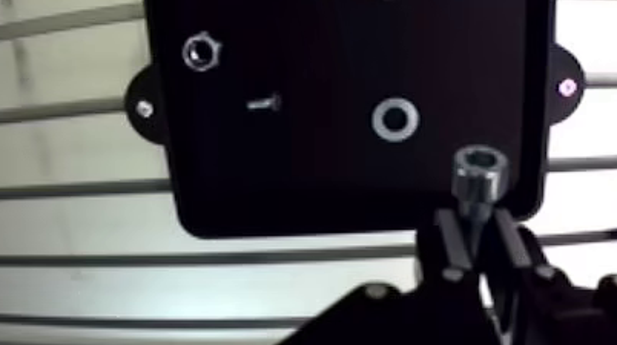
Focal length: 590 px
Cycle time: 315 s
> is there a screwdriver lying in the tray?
No, no screwdriver there.
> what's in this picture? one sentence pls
A gripper holds a silver socket-head bolt at the edge of a black tray that has a nut, a washer and a small screw in it, on a light slatted surface.
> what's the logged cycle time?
The logged cycle time is 315 s.
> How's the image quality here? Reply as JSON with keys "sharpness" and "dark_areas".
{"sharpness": "somewhat soft", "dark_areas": "little detail visible"}
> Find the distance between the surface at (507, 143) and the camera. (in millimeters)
303 millimetres
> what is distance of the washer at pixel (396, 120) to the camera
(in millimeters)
301 millimetres
